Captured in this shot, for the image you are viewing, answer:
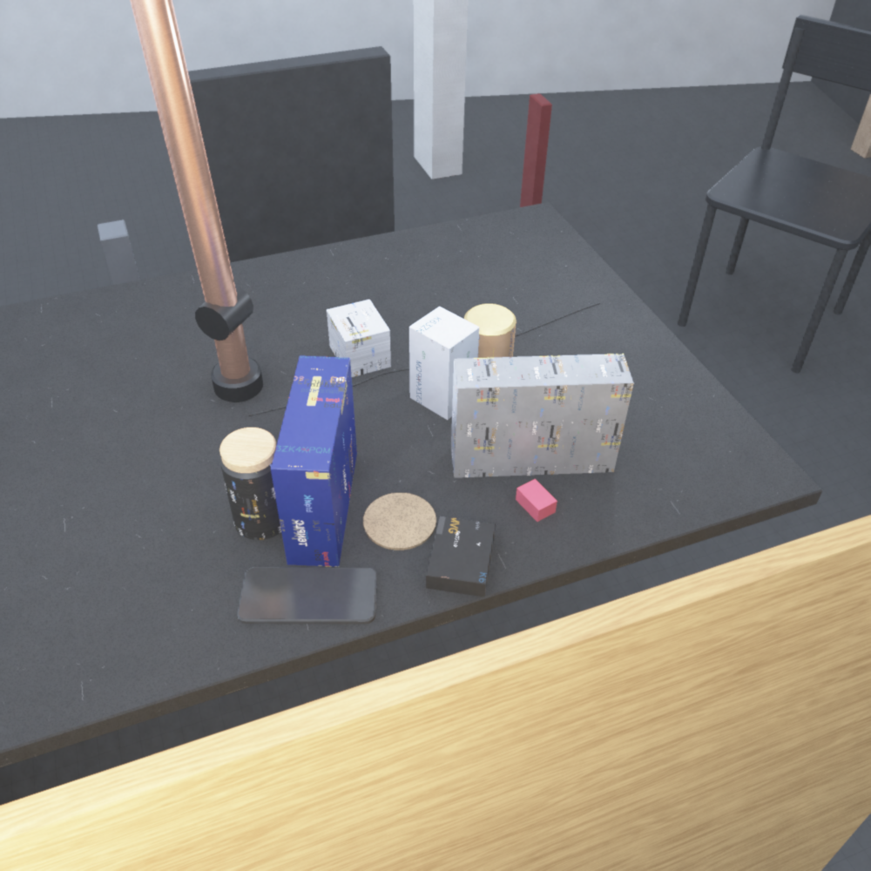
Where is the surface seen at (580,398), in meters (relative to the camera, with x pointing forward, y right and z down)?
(1.080, 0.180, -0.046)

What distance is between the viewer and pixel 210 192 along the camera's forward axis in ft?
3.505

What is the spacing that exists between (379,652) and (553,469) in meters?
0.931

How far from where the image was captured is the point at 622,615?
0.579 m

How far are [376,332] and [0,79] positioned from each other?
3.356m

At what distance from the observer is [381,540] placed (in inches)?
42.64

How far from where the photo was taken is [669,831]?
0.931m

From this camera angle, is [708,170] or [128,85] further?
[128,85]

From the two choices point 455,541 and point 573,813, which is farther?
point 455,541

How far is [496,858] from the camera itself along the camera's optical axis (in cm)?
78.4

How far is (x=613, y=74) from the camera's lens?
162.08 inches

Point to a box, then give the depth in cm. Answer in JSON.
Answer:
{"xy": [360, 337], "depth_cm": 126.9}

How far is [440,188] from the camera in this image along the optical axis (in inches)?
136.07

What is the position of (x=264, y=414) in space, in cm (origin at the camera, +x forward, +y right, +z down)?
(125.3, -24.6, -3.1)

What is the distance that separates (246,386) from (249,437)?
24.6cm

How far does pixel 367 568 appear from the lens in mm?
1047

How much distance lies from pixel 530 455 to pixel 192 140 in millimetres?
567

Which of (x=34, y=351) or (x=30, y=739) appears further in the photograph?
(x=34, y=351)
